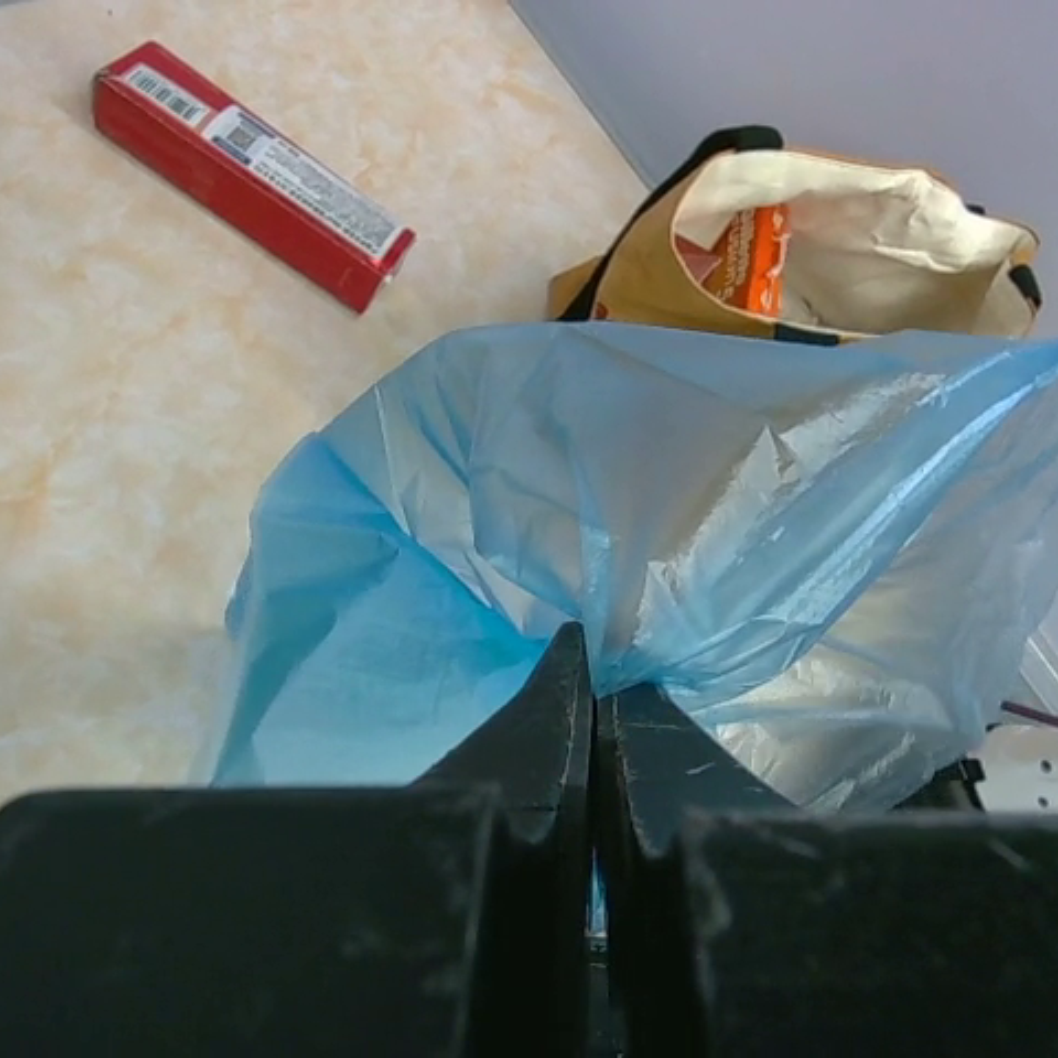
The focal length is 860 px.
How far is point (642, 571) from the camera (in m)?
0.126
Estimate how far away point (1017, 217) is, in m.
0.642
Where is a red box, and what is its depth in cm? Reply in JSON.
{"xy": [155, 104], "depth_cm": 48.4}
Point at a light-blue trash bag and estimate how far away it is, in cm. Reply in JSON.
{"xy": [816, 541], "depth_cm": 12.8}
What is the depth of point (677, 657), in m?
0.120
